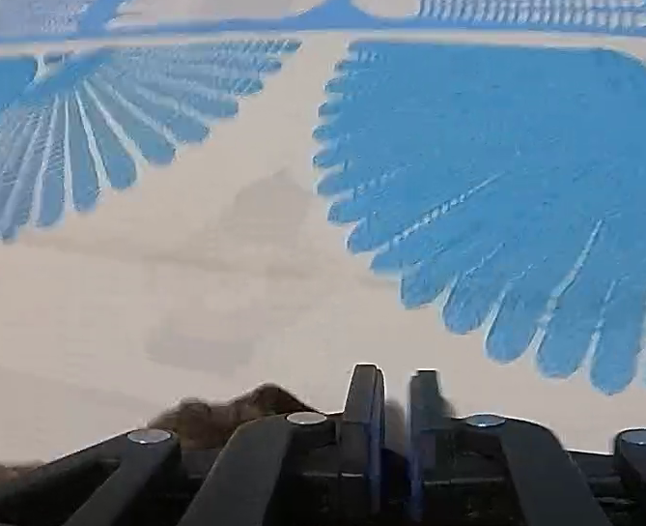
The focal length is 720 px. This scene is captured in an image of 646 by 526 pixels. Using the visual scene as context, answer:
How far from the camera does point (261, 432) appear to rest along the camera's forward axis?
0.315 ft

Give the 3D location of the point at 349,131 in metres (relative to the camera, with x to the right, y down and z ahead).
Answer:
(0.009, -0.047, 0.257)

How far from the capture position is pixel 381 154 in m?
0.244

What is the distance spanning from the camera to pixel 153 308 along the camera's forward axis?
0.220 m

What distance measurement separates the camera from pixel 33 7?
0.416 metres

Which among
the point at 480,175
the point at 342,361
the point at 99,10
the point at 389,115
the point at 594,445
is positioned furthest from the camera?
the point at 99,10

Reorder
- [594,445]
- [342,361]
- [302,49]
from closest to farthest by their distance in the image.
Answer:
[594,445] < [342,361] < [302,49]

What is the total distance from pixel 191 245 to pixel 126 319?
3.4 centimetres

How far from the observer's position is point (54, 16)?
39.6cm

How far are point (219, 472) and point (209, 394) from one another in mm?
112

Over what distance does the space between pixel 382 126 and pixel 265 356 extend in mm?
100

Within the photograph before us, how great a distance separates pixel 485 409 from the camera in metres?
0.170

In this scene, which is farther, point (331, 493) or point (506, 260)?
point (506, 260)

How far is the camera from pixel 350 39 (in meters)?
0.299

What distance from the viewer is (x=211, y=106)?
0.288m

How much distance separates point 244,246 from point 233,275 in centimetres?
1.2

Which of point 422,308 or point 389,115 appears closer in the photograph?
point 422,308

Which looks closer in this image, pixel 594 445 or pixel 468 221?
pixel 594 445

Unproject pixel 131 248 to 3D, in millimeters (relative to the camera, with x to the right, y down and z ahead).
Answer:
(-66, -4, 242)

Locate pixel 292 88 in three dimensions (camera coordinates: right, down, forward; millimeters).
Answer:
(-13, -69, 284)

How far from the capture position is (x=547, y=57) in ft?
0.856

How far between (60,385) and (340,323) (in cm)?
8.8

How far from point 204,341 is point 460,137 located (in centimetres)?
10.9
